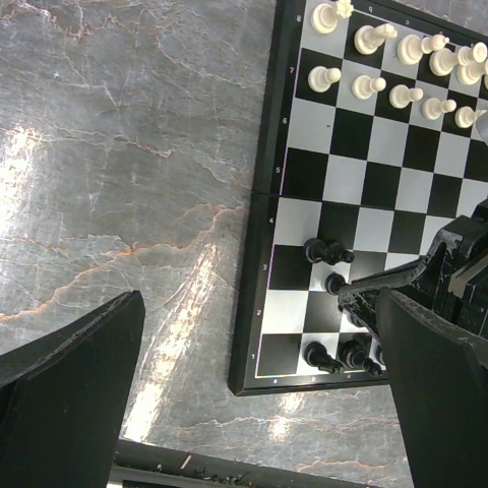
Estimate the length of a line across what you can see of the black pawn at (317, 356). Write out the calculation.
True size: about 2.8 cm
Opposite edges: (307, 346), (334, 373)
Apparent size = sqrt((334 - 307)^2 + (373 - 346)^2) = 38 px
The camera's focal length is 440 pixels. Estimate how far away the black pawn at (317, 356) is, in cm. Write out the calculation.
Depth = focal length * true size / apparent size = 440 * 2.8 / 38 = 32.4 cm
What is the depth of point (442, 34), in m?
0.321
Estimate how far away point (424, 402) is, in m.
0.107
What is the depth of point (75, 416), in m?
0.094
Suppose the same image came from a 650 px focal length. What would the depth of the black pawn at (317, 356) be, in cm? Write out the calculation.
Depth = focal length * true size / apparent size = 650 * 2.8 / 38 = 47.9 cm
